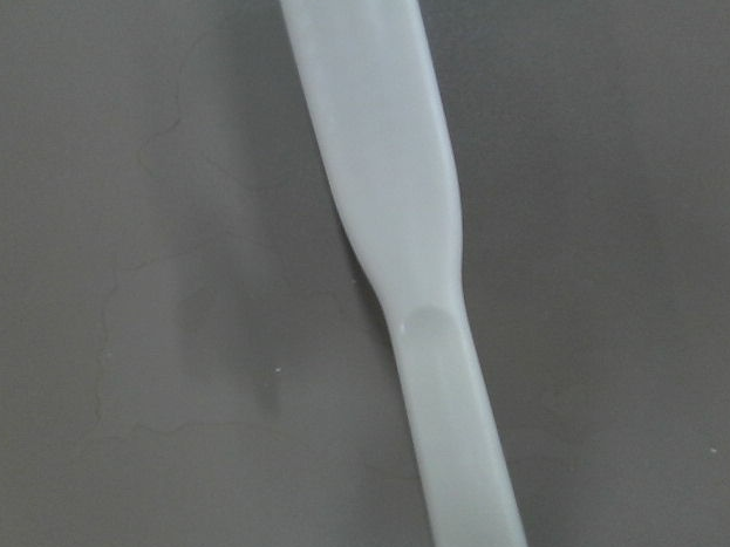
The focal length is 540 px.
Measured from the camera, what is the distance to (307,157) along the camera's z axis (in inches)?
8.00

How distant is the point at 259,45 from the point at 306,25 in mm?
49

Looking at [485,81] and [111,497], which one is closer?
[485,81]

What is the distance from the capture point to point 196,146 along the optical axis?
20.5cm

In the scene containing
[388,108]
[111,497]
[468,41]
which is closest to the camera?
[388,108]

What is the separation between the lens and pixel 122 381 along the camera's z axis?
0.705 feet

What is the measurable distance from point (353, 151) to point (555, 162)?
3.27 inches

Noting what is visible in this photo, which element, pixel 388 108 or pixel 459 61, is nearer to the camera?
pixel 388 108

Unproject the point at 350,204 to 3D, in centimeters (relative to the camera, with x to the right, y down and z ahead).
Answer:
(-0.4, -2.1, 16.1)

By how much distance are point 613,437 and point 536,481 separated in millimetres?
34

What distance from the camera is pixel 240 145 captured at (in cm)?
20.4

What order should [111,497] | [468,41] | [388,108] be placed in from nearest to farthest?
[388,108], [468,41], [111,497]

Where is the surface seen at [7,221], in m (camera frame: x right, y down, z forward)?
(-0.140, -0.020, 0.212)

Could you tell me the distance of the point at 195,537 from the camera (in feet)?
0.715

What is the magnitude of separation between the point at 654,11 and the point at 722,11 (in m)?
0.024

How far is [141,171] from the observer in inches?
8.17

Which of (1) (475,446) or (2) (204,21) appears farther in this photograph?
(2) (204,21)

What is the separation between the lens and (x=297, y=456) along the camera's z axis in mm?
213

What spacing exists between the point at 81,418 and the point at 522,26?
0.226 meters

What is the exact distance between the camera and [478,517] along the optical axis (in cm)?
17.6

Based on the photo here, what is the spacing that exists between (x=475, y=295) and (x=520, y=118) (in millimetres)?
67

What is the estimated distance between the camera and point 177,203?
8.17 inches

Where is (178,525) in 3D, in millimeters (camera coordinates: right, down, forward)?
(-75, 101, 218)
